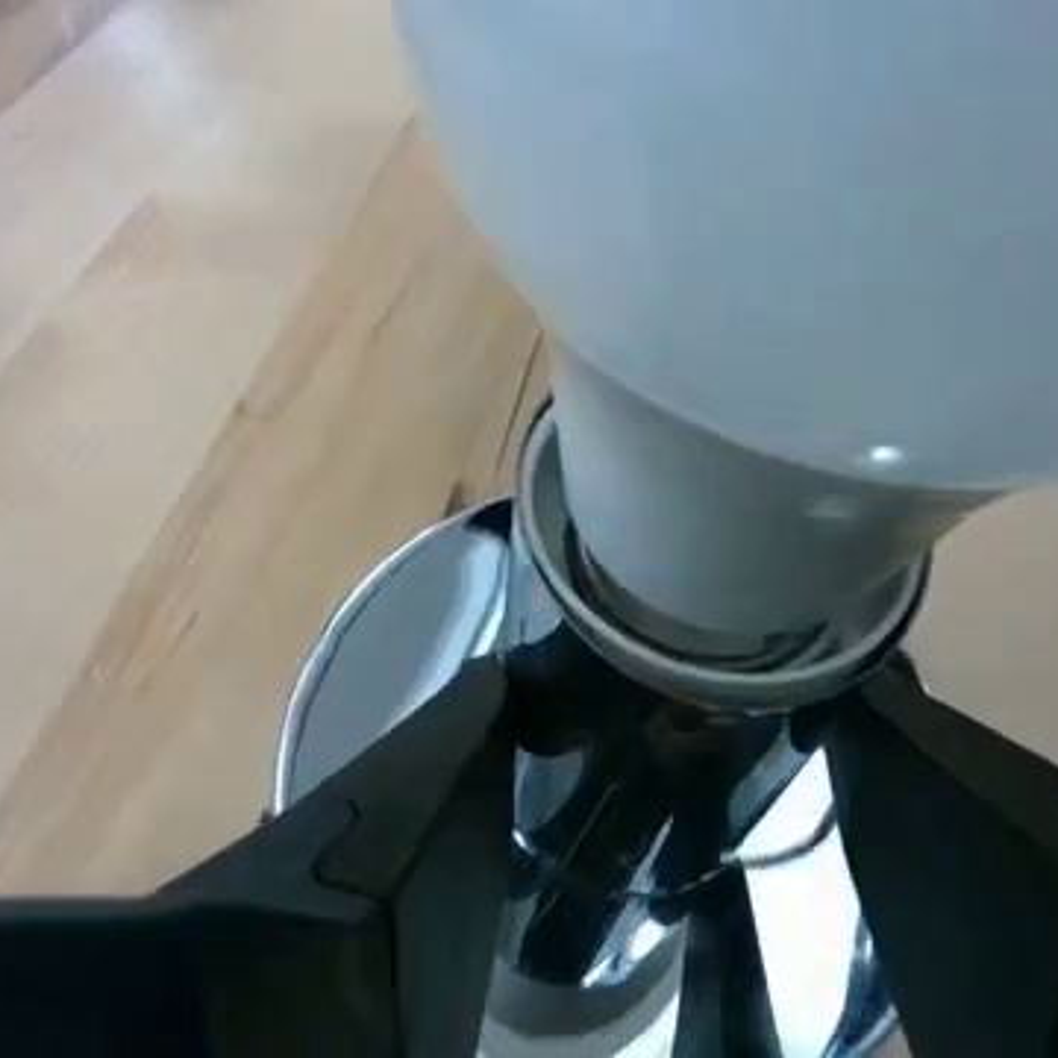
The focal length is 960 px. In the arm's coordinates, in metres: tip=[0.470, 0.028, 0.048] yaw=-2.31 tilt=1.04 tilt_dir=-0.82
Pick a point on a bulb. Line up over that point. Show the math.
Bulb: at (941, 251)
Where the gripper would land: (611, 851)
Offset right in the image ≈ -0.002 m
Offset up in the image ≈ -0.014 m, ignoring height (the point only appears above the landing spot because of the viewpoint)
Image right, in the arm's axes = (cos(yaw), sin(yaw)) = (cos(-2.31), sin(-2.31)) = (-0.674, -0.739)
Image up, in the arm's axes = (-sin(yaw), cos(yaw)) = (0.739, -0.674)
Move = offset right · image right + offset up · image up = -0.002 · (-0.674, -0.739) + (-0.014) · (0.739, -0.674) = (-0.009, 0.011) m
Goal = tip + move = (0.470, 0.028) + (-0.009, 0.011) = (0.461, 0.039) m
Length of the move = √((-0.009)² + 0.011²) = 0.014 m
Lined up already (within 0.02 m)? 0.014 < 0.02, so yes
